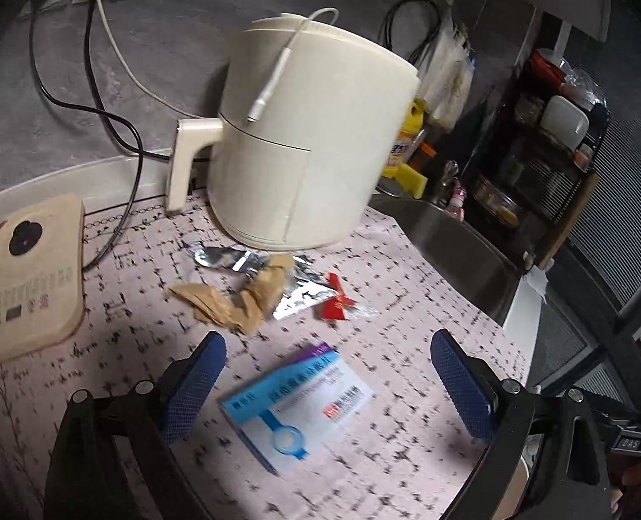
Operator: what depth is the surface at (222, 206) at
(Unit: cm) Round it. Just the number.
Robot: 29
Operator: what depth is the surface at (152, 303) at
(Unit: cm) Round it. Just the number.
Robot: 21
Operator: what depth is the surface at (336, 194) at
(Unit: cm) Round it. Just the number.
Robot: 28
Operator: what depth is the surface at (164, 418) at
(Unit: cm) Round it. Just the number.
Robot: 6
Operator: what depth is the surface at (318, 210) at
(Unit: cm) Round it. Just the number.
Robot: 29
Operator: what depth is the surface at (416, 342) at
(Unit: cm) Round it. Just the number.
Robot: 28
